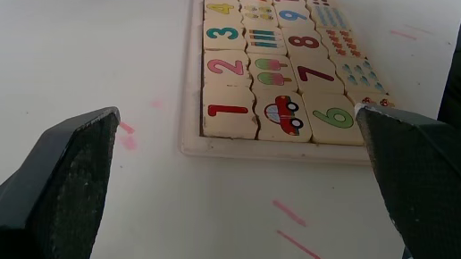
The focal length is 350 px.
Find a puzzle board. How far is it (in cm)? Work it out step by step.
Position in the image: (280, 71)
Opposite edges: (187, 65), (385, 82)
Apparent size = √((385 − 187)² + (82 − 65)²) = 199 px
Real size ≈ 12.4 cm
Depth = focal length × real size ÷ apparent size = 350 × 12.4 ÷ 199 = 21.8 cm
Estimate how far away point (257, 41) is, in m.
0.24
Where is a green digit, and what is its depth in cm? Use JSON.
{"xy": [333, 112], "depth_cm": 19.1}
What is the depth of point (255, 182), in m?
0.16
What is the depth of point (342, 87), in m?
0.21
